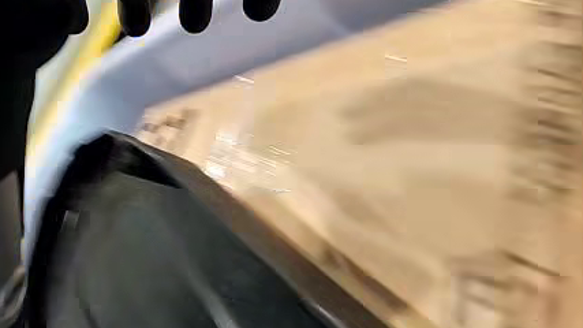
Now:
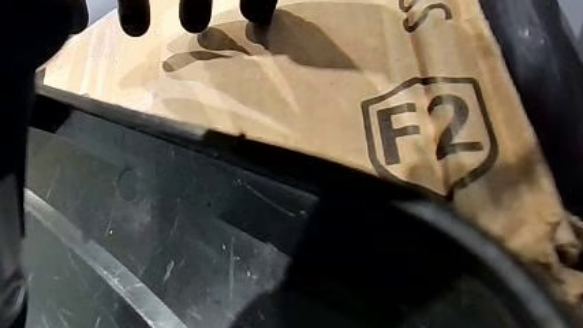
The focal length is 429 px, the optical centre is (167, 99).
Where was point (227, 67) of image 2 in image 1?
[325, 168]
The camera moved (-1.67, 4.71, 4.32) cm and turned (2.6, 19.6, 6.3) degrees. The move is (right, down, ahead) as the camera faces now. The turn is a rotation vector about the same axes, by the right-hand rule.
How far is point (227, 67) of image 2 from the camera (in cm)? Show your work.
Same point in image 1: (325, 168)
Lens distortion: small
Without the rotation = (325, 168) rotated by (-2.6, -19.6, -6.3) degrees = (180, 174)
Shift in y = 174 - 67 = 107 px
Pixels from centre = 174 - 99 = 75 px
Depth = (focal length × move down - pixels from centre × move ahead) / shift = (429 × 4.71 - 75 × 4.32) / 107 = (2020.59 - 324) / 107 = 1696.59 / 107 = 15.9 cm
